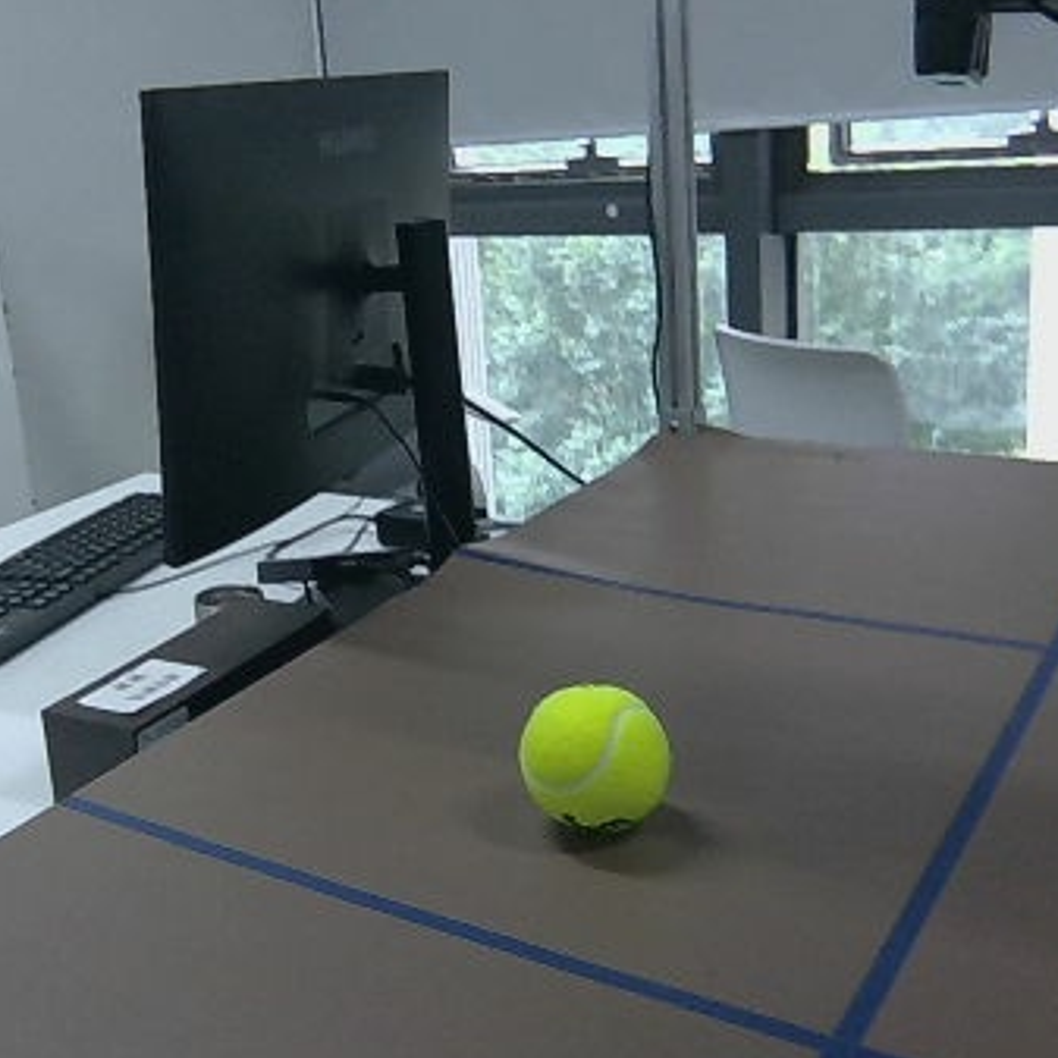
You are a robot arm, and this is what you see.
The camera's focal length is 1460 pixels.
### For a 9 centimetres opening, is the ball narrow enough?
Yes.

### what is distance of the monitor near (296, 196) to the camera
Tell me briefly.
The camera is 109.1 centimetres from the monitor near (296, 196).

### Camera-to-ball range? Tell me briefly.
64.7 centimetres.

